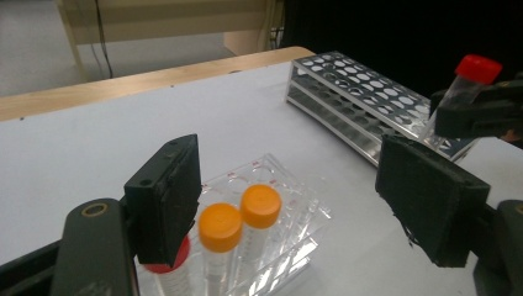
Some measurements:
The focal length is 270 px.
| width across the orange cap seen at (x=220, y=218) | 2cm |
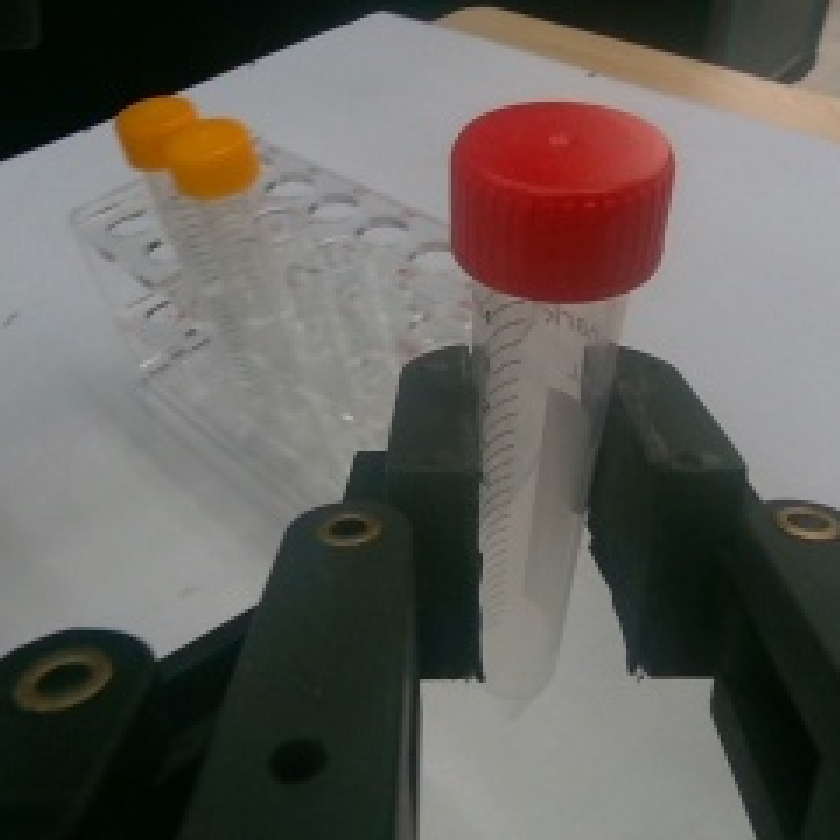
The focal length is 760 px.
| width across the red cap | 2cm |
